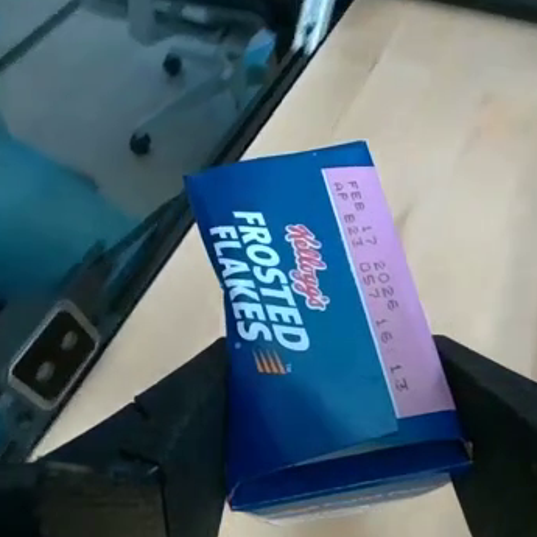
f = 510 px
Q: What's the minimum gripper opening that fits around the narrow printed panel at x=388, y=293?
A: 0.010 metres.
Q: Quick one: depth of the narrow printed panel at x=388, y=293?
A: 0.095 metres.
